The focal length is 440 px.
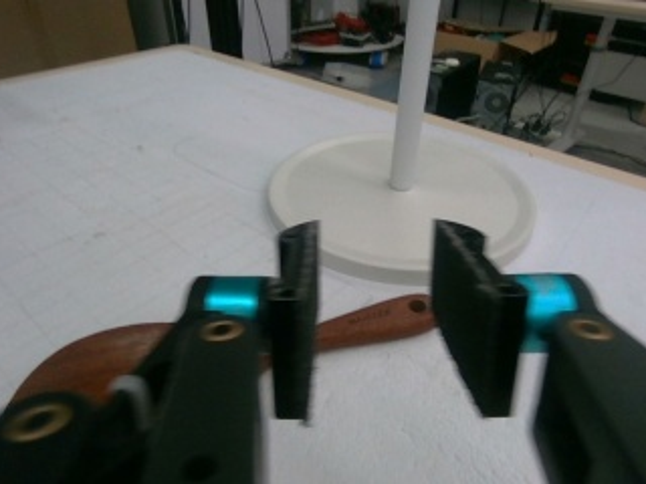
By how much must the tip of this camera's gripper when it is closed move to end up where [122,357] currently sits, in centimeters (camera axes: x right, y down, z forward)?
(-10.5, 4.6, 9.5)

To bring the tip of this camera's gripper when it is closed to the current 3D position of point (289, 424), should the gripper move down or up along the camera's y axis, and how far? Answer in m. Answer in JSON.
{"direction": "down", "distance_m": 0.074}

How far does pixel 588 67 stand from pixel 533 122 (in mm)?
412

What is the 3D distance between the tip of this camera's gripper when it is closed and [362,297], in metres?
0.155

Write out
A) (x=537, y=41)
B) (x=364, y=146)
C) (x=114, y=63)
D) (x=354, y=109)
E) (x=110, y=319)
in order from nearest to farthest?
(x=110, y=319)
(x=364, y=146)
(x=354, y=109)
(x=114, y=63)
(x=537, y=41)

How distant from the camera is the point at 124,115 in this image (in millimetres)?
499

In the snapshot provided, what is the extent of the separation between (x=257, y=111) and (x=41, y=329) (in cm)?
34.1

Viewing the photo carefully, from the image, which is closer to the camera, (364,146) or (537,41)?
(364,146)

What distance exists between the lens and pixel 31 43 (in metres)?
1.646

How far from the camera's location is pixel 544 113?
2.141m

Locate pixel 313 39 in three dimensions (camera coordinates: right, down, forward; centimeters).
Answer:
(-5.9, -131.1, 282.6)

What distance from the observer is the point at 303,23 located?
289.5cm

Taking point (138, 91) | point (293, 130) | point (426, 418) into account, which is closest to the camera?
point (426, 418)

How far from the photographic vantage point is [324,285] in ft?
0.898

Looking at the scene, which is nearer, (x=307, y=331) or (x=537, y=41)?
(x=307, y=331)

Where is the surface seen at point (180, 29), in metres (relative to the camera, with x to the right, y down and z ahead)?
(-0.581, -0.871, 1.791)

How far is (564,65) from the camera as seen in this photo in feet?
8.202

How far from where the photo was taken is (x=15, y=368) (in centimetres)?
22.4

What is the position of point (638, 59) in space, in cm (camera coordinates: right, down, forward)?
(120.6, -69.8, 164.3)

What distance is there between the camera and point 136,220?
0.327m

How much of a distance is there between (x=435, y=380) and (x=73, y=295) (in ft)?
0.705

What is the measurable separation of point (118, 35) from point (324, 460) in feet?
6.854

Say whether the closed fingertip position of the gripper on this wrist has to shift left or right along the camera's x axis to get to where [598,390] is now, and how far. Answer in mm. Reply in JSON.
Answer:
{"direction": "right", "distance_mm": 25}

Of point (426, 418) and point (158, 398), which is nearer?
point (158, 398)

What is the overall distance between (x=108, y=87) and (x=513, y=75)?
154.5 cm

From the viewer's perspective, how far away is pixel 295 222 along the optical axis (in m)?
0.304

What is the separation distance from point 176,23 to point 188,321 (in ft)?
6.712
